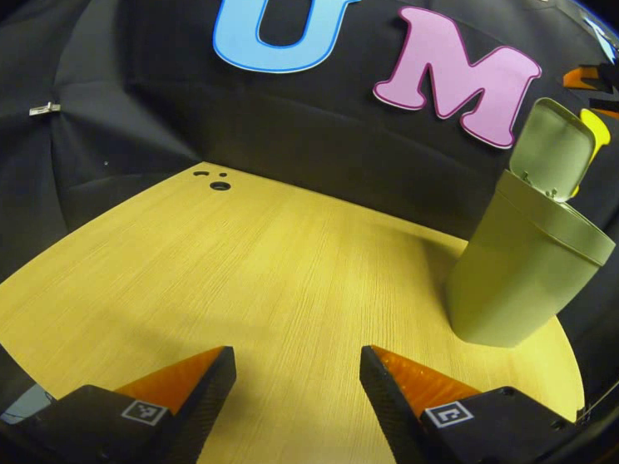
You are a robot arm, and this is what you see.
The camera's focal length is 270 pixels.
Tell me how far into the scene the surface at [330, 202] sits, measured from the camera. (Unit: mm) About 749 mm.
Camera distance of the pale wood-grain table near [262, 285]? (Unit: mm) About 407 mm.
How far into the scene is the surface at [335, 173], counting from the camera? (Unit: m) About 0.676 m.
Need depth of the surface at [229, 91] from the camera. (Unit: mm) About 562 mm.
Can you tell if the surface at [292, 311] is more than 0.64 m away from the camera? No.
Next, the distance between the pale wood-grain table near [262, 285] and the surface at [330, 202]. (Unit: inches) About 16.3 in.
